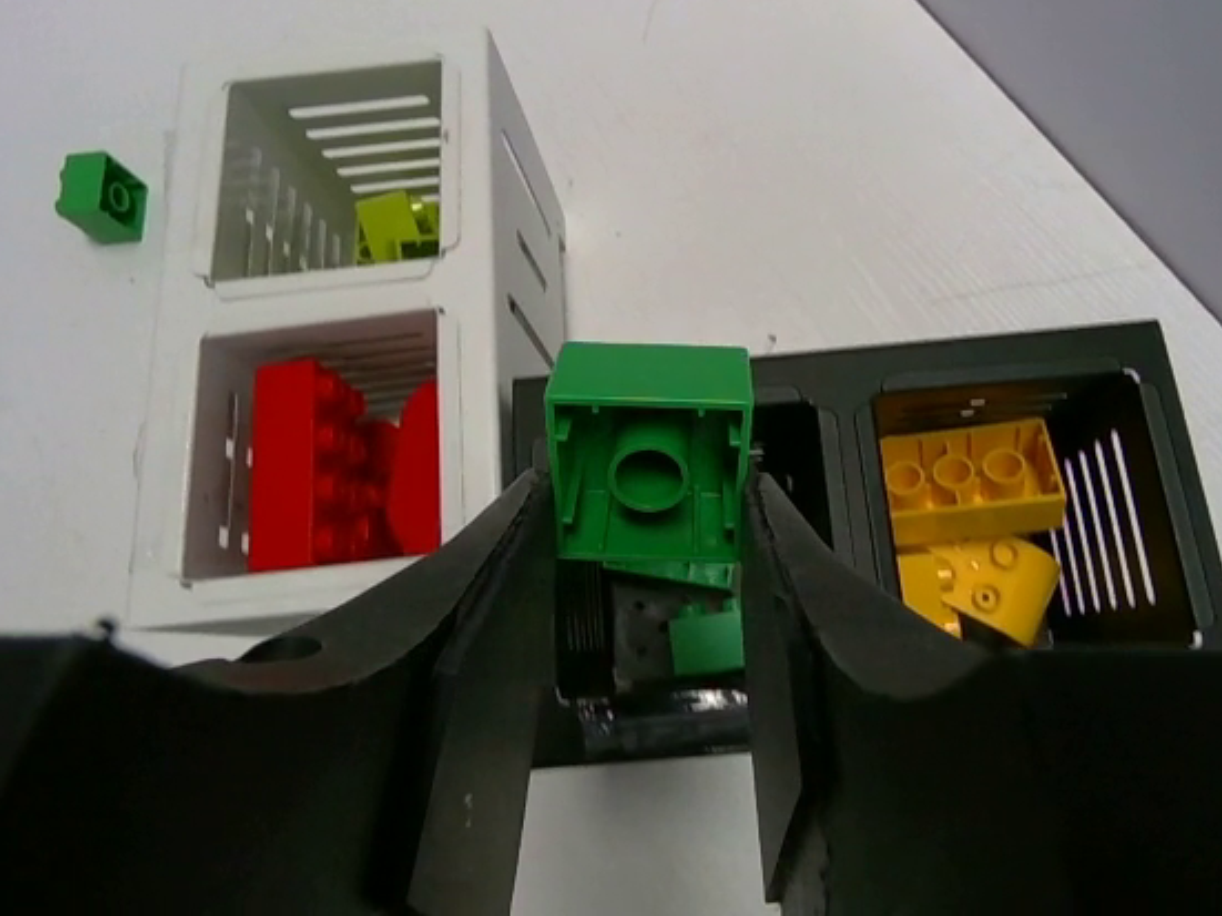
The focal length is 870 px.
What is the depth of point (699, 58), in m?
0.438
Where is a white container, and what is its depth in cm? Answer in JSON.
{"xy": [284, 140], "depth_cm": 31.7}
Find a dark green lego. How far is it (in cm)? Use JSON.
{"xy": [103, 196], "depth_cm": 40.2}
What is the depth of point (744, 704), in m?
0.223
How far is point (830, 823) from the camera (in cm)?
6.0
